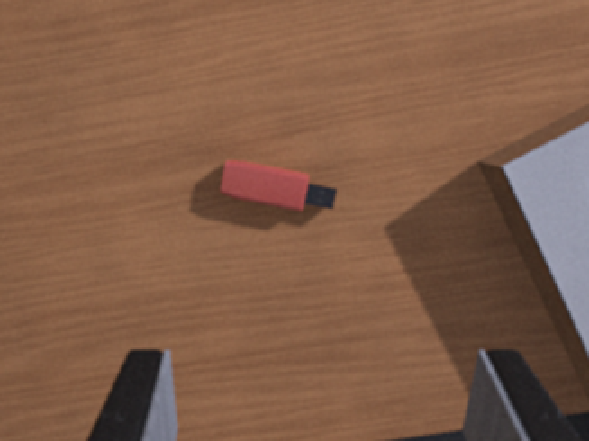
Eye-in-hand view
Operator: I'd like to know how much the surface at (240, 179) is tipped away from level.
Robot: approx. 2 deg
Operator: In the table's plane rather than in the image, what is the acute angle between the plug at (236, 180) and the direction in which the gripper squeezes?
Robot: approx. 11 deg
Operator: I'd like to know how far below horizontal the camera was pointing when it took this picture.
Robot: approx. 80 deg
